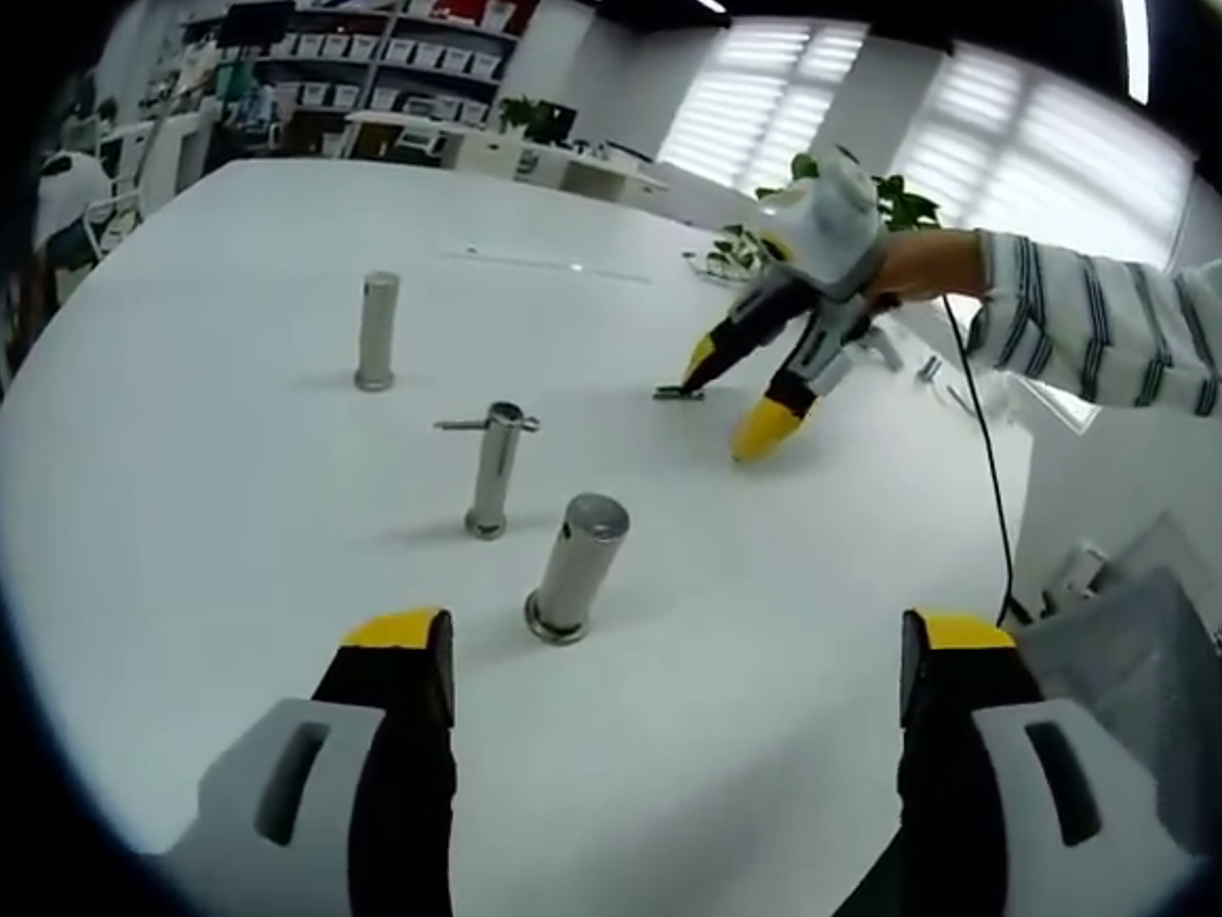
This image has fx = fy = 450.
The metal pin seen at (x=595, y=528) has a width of 17 millimeters.
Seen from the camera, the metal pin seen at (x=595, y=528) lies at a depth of 125 millimeters.
